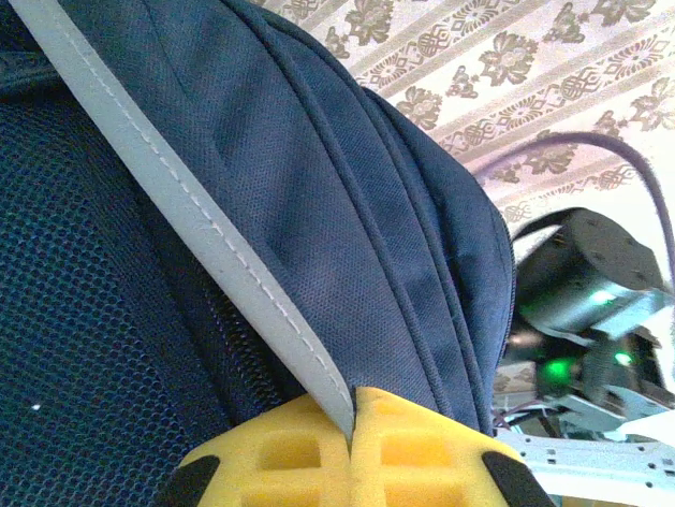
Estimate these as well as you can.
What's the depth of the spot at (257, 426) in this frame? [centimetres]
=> approx. 7.2 cm
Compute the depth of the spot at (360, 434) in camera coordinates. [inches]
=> approx. 2.7 in
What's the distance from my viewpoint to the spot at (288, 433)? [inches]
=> approx. 2.8 in
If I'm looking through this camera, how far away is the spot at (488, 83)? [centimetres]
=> approx. 55.9 cm
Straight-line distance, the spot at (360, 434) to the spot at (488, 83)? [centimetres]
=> approx. 59.0 cm
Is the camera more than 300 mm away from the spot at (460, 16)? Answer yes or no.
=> yes
